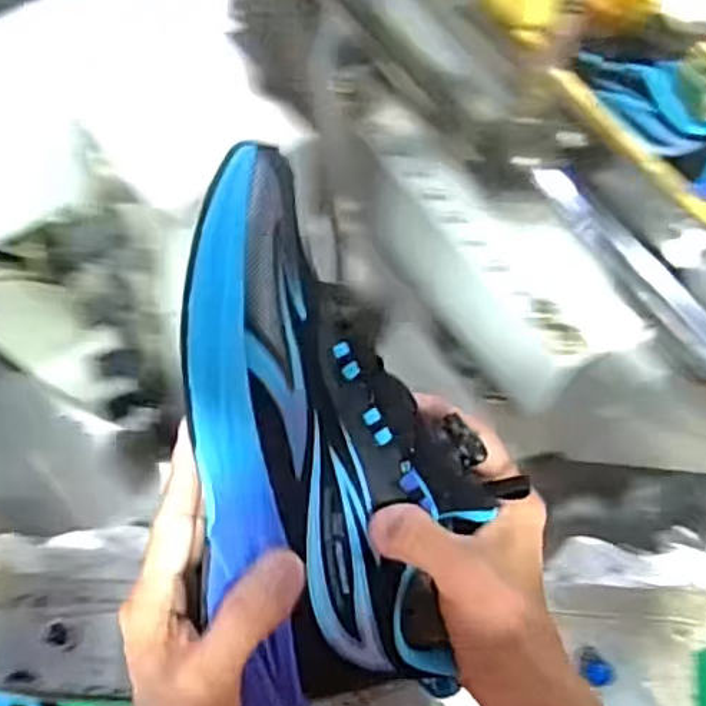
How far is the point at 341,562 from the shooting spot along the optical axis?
1.126 feet

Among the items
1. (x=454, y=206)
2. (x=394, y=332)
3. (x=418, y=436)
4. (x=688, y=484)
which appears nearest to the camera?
(x=418, y=436)

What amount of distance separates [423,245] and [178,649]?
51.9 cm

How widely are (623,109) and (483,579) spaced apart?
620mm

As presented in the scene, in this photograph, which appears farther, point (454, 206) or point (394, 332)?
point (394, 332)

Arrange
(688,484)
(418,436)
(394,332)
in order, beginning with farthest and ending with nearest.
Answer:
1. (394,332)
2. (688,484)
3. (418,436)

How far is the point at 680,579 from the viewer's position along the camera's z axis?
0.750m

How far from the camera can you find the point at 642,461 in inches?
33.67

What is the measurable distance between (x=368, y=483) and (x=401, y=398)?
0.157 feet

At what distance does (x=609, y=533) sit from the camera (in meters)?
0.892

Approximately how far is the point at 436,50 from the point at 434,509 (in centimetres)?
46.6

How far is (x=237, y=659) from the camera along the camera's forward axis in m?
0.311

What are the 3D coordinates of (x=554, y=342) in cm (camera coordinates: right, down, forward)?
(16.5, -0.2, 68.5)

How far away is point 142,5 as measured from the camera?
2.558ft

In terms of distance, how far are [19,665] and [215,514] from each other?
19.52 inches

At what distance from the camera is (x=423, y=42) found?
715mm

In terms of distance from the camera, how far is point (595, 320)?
69.9 centimetres

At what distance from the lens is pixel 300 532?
334mm

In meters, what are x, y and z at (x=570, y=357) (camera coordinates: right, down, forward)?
(0.178, 0.010, 0.680)

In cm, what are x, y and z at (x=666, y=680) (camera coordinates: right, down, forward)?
(28.4, 30.1, 70.3)

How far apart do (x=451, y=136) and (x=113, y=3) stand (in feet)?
1.071

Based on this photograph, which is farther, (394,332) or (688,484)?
(394,332)

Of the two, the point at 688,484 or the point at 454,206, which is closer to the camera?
the point at 454,206
